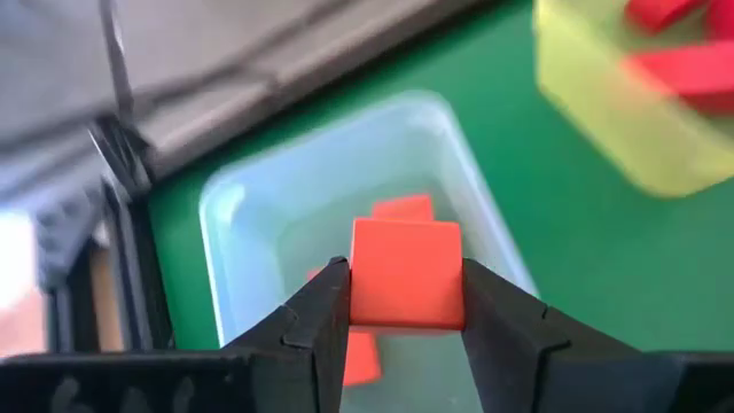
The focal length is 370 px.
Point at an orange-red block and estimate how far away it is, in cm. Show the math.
Position in the image: (411, 208)
Opposite edges: (373, 205), (432, 207)
Span in the image = sqrt((432 - 373)^2 + (207 - 205)^2) = 59 px
Actual span ≈ 3.1 cm
Distance from the camera = focal length * actual span / span in the image = 370 * 3.1 / 59 = 19.4 cm
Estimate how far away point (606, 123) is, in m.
0.190
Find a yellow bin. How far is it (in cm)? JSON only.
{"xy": [669, 145], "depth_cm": 15.8}
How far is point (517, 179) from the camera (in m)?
0.217
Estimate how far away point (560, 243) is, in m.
0.199
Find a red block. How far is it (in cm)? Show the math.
Position in the image: (406, 251)
Opposite edges: (352, 271), (461, 276)
Span in the image = sqrt((461 - 352)^2 + (276 - 271)^2) = 109 px
Actual span ≈ 2.8 cm
Distance from the camera = focal length * actual span / span in the image = 370 * 2.8 / 109 = 9.5 cm
